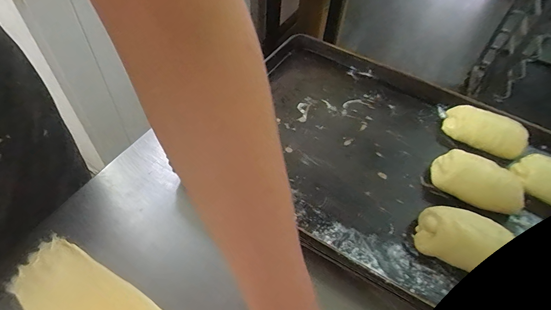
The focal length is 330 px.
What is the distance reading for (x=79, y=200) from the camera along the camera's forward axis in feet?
1.579

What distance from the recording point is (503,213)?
1.547ft

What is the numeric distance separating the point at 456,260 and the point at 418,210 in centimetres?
8.2

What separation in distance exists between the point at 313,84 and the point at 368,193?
0.835 ft

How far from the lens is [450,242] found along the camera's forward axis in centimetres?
41.0

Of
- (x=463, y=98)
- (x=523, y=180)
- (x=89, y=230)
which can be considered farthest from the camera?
(x=463, y=98)

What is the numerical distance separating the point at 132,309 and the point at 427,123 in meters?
0.543

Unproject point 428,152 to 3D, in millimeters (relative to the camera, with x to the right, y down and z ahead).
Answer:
(250, -3, 544)

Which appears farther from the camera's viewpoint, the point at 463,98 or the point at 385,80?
the point at 385,80

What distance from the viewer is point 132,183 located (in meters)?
0.506

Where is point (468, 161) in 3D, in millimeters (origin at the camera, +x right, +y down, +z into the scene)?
(286, 9, 492)

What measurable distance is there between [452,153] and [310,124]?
224 millimetres

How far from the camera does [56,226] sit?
0.452m

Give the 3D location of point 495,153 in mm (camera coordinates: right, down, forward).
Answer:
(359, -3, 543)

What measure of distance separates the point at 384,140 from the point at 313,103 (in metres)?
0.141

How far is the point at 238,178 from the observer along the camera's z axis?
0.764ft

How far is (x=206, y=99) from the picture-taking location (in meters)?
0.225

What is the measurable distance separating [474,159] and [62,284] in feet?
1.907

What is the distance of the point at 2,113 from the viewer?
1.337ft

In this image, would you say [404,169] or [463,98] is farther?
[463,98]

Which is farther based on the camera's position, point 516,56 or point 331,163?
point 516,56

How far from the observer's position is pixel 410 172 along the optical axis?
52.2 centimetres

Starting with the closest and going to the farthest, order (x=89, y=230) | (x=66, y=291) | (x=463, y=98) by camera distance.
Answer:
1. (x=66, y=291)
2. (x=89, y=230)
3. (x=463, y=98)
